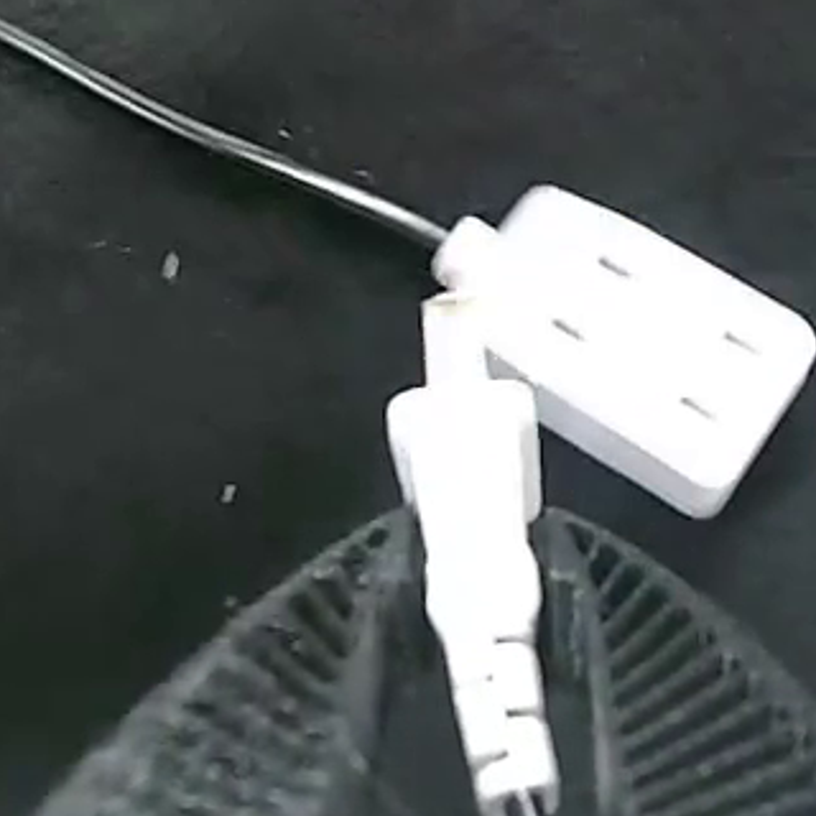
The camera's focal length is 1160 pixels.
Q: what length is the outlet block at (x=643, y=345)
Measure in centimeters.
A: 5.7 centimeters
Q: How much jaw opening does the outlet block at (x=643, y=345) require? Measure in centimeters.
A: 3.2 centimeters
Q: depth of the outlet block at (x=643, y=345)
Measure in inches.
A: 6.3 inches
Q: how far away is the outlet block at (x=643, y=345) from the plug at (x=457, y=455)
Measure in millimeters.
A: 44 millimeters
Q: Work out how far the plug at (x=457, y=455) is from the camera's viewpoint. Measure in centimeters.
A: 12.6 centimeters
